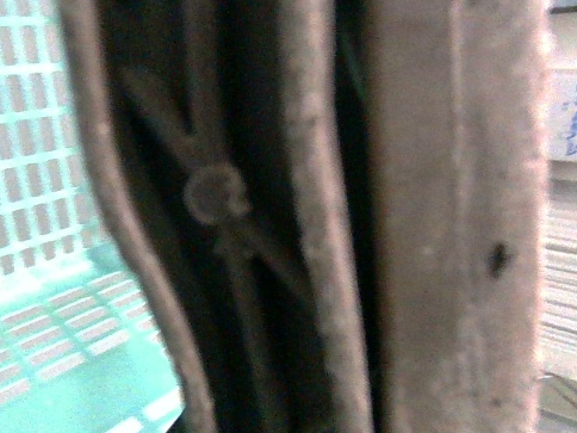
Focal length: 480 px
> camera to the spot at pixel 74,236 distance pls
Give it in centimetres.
31.4 cm
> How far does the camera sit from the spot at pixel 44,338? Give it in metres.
0.270 m
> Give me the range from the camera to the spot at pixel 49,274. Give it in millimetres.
303 mm
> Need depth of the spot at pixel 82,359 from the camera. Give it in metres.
0.258 m
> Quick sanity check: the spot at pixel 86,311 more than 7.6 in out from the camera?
yep
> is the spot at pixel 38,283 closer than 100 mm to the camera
nope
